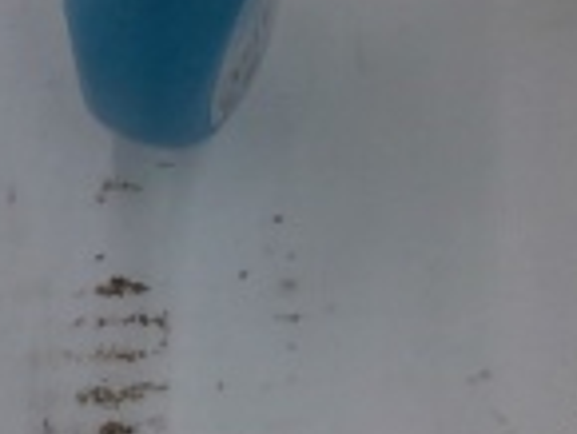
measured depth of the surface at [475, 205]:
0.302 m
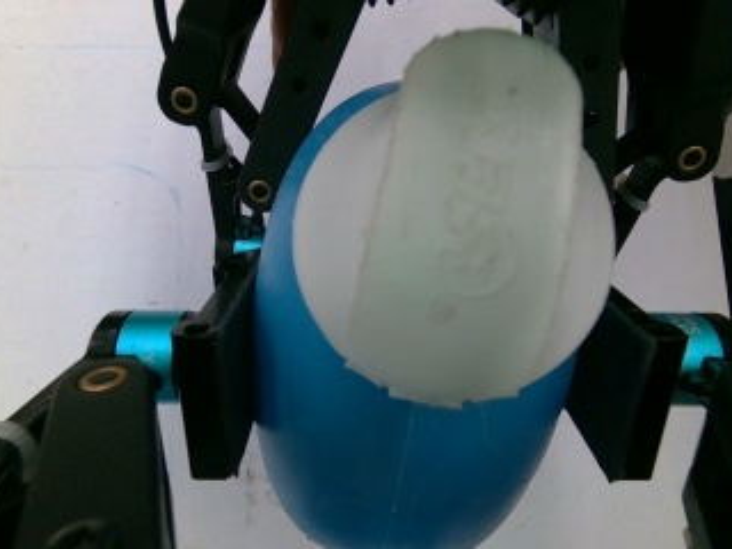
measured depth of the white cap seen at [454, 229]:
0.059 m
